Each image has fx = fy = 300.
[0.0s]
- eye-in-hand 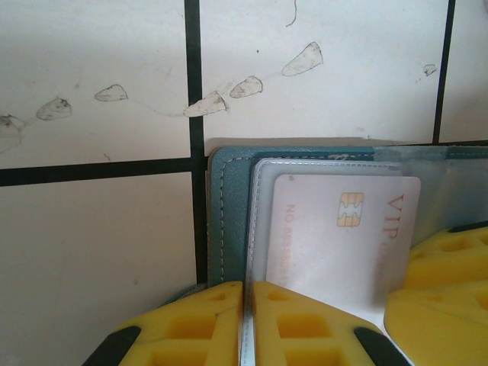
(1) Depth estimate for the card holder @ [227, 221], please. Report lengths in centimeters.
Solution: 8.9 centimetres
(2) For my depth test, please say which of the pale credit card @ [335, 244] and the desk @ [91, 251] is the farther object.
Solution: the pale credit card
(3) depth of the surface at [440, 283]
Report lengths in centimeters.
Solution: 10.5 centimetres
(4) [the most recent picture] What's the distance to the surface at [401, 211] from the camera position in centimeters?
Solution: 10.8 centimetres
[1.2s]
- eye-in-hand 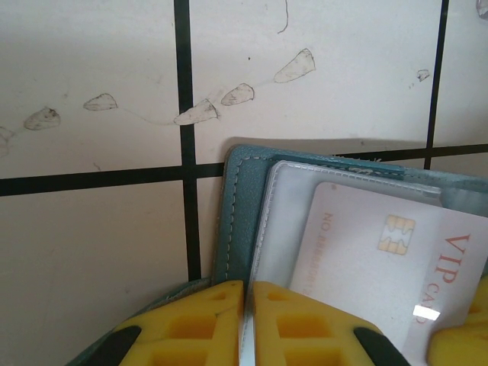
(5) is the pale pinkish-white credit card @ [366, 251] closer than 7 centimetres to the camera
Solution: no
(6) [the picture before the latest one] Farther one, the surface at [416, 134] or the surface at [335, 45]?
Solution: the surface at [416, 134]
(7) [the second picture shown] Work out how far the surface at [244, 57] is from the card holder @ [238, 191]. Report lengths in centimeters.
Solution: 3.8 centimetres
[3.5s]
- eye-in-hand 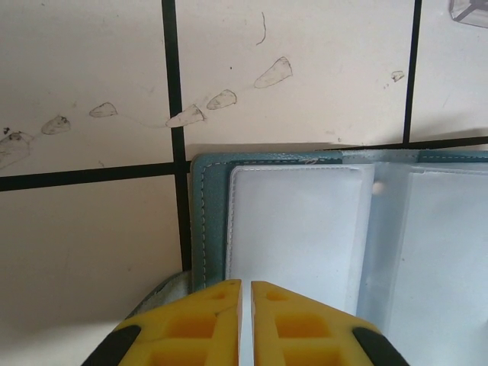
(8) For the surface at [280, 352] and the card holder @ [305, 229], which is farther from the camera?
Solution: the card holder @ [305, 229]
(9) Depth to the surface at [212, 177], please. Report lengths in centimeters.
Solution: 9.9 centimetres
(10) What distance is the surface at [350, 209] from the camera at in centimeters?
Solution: 11.8 centimetres
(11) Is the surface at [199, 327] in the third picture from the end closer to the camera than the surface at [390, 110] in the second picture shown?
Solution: yes
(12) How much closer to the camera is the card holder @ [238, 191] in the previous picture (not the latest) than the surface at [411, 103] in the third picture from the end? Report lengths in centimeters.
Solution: 2.6 centimetres
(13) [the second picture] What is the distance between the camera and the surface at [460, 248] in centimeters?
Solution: 9.0 centimetres
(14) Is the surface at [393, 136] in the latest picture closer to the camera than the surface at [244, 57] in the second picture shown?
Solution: no
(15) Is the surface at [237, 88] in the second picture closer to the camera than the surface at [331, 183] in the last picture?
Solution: yes
